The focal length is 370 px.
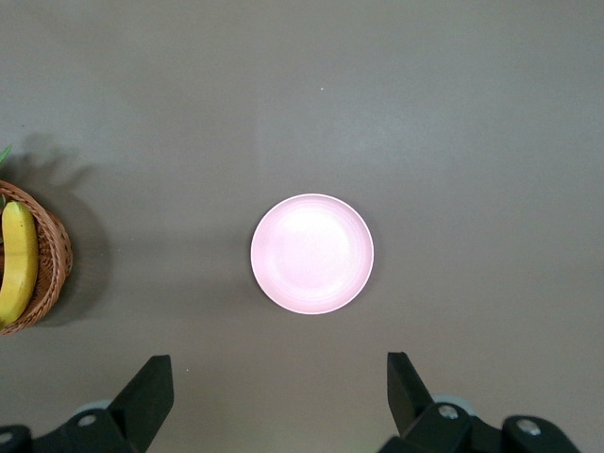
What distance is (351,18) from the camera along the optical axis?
560 mm

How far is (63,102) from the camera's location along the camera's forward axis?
1.896 feet

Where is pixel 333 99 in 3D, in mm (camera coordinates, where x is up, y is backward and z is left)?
(203, -576, -46)

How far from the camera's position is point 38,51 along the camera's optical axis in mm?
568

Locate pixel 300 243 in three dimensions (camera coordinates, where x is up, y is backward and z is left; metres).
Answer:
(-0.025, -0.600, 0.006)

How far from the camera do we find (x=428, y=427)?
0.10 m

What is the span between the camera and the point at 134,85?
57.4cm

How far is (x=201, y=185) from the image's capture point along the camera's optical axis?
595mm

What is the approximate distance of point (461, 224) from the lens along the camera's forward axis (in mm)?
600

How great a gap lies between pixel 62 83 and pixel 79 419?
2.089ft

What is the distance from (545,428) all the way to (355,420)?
62.8cm

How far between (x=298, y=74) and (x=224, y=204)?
9.38 inches

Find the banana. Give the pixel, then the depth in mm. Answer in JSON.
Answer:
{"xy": [16, 259], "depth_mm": 549}

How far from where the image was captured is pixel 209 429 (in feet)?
2.14

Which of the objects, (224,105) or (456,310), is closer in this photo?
(224,105)

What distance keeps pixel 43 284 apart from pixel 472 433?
674mm

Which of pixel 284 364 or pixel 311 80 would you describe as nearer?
pixel 311 80
